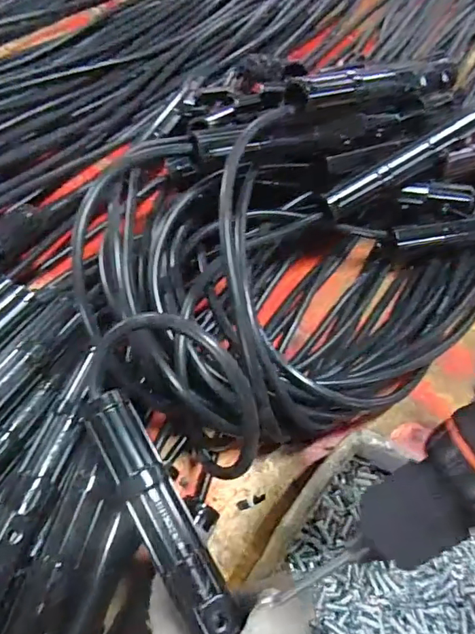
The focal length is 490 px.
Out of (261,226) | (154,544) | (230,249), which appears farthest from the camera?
(261,226)

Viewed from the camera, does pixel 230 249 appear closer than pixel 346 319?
Yes

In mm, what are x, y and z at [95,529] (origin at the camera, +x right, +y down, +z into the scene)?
(-91, 136, 307)

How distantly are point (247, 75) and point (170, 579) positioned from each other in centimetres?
56.9

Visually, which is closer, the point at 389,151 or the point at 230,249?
the point at 230,249

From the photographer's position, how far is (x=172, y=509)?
0.28 meters

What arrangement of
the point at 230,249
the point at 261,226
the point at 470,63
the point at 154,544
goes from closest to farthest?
the point at 154,544
the point at 230,249
the point at 261,226
the point at 470,63

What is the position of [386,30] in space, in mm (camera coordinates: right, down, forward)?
(208, -404, 721)

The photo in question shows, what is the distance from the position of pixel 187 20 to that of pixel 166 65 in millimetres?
112

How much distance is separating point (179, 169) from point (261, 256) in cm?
11.8

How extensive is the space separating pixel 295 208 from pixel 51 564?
347 millimetres

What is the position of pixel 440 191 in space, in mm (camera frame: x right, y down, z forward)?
(193, -120, 488)

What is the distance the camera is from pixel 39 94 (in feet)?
2.02

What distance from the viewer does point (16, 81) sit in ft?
2.04

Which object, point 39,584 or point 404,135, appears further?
point 404,135

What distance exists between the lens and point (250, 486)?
0.40 metres

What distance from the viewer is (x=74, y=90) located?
0.63m

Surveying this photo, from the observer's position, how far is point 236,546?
0.37m

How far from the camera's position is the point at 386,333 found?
456mm

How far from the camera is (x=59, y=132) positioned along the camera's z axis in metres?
0.55

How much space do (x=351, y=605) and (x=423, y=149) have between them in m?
0.37

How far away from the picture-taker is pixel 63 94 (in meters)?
0.62

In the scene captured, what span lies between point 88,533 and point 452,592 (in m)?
0.24
